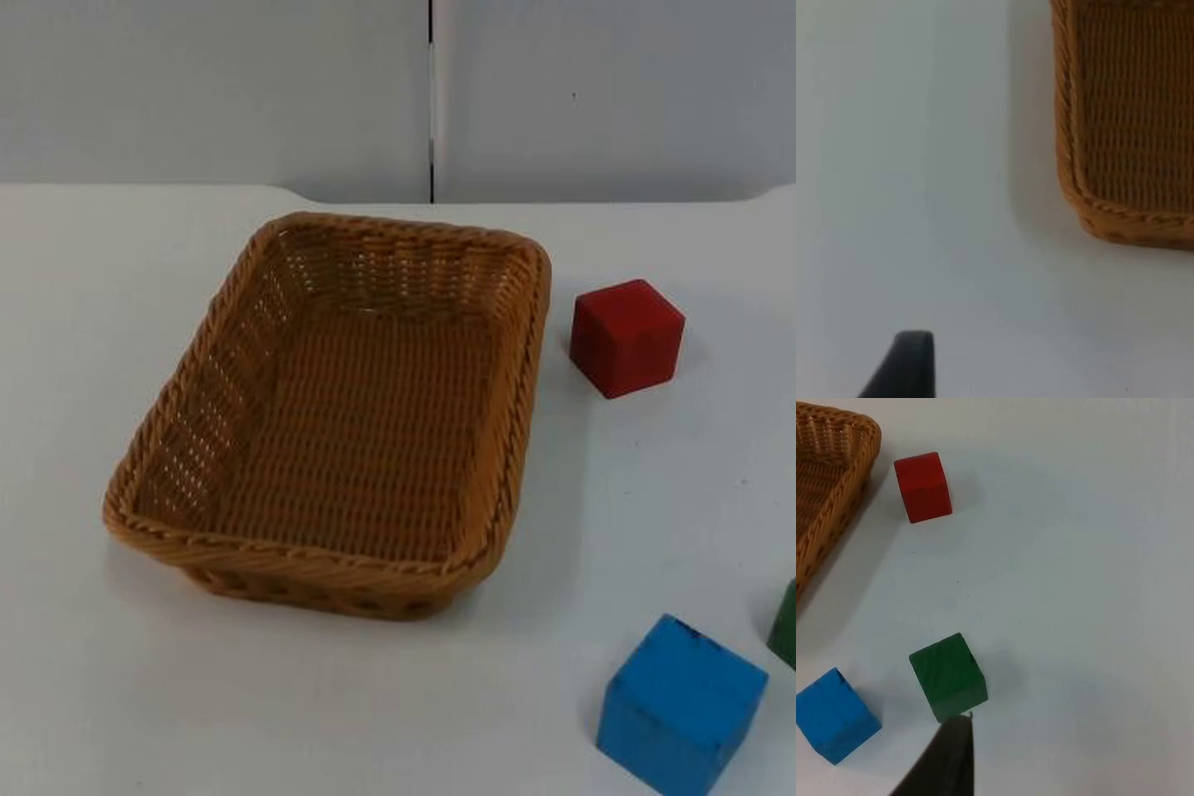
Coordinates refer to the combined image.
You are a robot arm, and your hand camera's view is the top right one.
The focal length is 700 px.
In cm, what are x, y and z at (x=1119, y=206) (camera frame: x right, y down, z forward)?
(7.5, 0.5, 43.6)

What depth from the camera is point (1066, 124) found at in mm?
469

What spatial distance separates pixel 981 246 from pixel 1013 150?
88mm

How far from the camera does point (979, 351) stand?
17.25 inches

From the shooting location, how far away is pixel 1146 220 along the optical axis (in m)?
0.43

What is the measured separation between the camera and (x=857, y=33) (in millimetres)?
572

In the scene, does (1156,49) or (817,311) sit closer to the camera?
(817,311)

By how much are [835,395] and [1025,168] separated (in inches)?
8.35

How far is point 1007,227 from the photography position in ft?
1.61

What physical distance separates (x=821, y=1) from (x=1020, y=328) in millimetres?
326

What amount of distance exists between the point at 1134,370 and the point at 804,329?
0.676ft

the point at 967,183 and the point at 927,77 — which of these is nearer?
the point at 967,183

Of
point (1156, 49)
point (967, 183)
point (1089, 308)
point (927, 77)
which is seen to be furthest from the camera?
point (1156, 49)

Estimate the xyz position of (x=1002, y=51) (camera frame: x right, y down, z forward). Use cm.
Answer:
(0.7, -12.4, 58.7)

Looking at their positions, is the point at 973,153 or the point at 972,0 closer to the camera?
the point at 973,153

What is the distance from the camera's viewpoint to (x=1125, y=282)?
0.48 meters

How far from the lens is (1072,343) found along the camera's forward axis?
452 mm

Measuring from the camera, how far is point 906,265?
46.3 centimetres

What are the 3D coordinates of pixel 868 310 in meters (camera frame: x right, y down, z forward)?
(-0.080, 0.070, 0.441)

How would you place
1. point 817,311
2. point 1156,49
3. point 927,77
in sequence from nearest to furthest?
1. point 817,311
2. point 927,77
3. point 1156,49

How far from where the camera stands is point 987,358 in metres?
0.44

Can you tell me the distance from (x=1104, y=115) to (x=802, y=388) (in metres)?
0.30

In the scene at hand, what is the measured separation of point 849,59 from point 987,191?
0.16 metres
